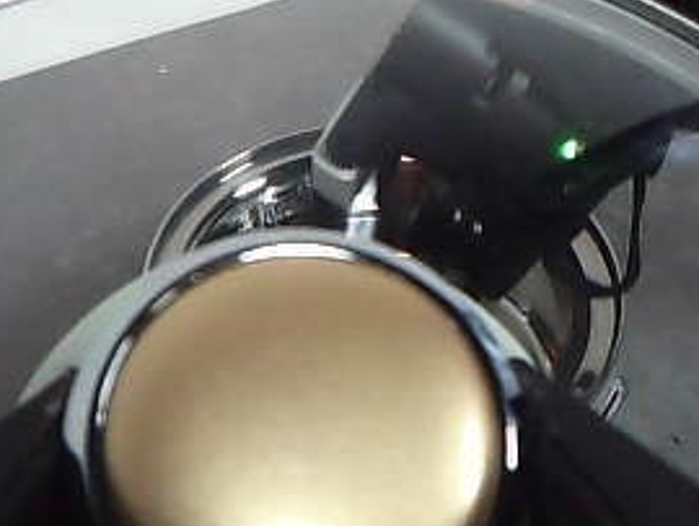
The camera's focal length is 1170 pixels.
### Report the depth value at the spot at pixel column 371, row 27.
95.1 centimeters

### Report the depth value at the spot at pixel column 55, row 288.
76.1 centimeters

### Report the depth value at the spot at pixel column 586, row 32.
22.7 centimeters

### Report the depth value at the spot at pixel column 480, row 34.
25.3 centimeters

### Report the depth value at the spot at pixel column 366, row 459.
10.2 centimeters

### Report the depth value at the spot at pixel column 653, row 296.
74.9 centimeters

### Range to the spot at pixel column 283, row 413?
10.3 centimeters

